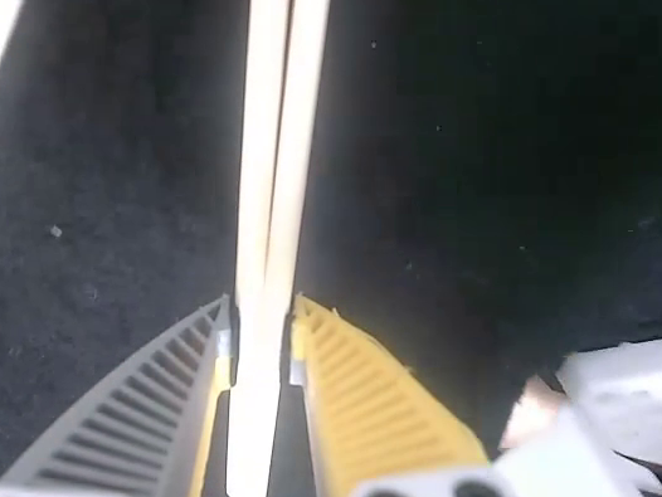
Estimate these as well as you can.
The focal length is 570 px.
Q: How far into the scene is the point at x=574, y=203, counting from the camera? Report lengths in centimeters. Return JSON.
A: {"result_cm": 16.4}
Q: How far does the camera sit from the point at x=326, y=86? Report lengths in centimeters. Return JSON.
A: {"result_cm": 15.2}
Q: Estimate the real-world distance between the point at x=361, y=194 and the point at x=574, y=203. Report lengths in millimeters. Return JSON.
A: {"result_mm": 59}
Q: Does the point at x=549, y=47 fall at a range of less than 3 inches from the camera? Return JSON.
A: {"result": false}
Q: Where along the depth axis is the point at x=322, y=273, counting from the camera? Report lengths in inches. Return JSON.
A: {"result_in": 6.9}
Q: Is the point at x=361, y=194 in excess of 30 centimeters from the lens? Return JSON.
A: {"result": false}
